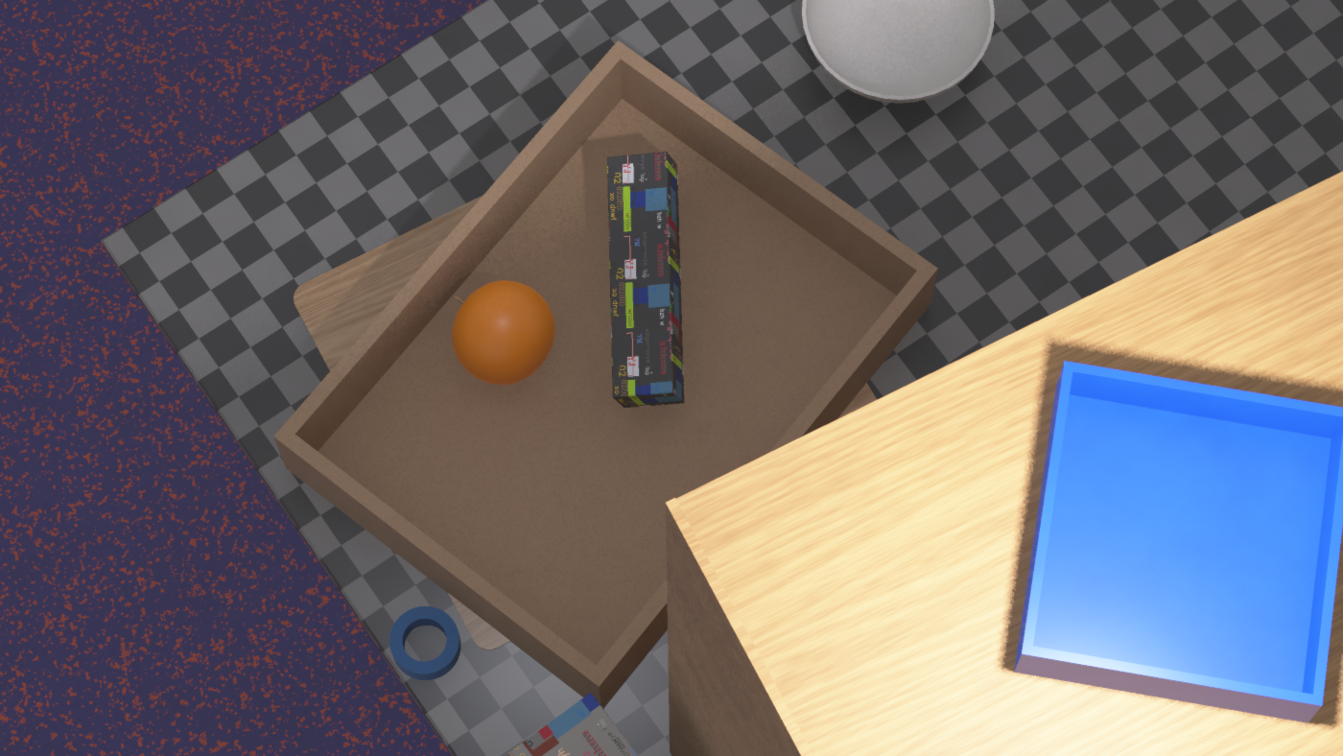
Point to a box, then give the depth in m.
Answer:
(645, 280), 2.299 m

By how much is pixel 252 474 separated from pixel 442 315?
2.610ft

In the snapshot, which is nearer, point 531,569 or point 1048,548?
point 1048,548

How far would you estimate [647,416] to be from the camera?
2.33 metres

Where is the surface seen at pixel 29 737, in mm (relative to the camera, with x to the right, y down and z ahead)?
(-621, 347, 3009)

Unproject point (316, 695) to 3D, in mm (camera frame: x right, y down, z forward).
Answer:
(-345, 308, 3022)

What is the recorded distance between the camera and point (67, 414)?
3119mm

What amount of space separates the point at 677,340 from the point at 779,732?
2.228 ft

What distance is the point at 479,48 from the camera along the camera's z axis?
2431 millimetres

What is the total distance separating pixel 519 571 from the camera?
7.501 feet

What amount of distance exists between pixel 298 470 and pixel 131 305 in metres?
0.92

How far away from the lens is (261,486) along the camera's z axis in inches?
121.76

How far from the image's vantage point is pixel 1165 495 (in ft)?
5.48

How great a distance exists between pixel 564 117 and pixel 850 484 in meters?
0.72

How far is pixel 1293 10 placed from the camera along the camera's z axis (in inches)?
96.06

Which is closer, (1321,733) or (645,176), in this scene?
(1321,733)

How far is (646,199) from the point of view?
231.3 cm

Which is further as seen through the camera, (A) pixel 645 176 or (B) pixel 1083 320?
(A) pixel 645 176
